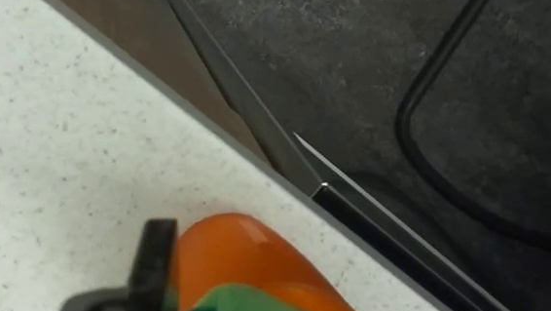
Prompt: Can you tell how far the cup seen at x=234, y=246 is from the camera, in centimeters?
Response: 27.1

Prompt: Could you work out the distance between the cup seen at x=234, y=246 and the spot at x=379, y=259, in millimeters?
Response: 103

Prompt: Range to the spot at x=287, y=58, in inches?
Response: 48.4

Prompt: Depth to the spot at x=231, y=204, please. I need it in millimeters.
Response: 311

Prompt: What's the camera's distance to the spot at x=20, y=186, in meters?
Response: 0.285

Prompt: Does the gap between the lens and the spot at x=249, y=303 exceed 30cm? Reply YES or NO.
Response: NO.

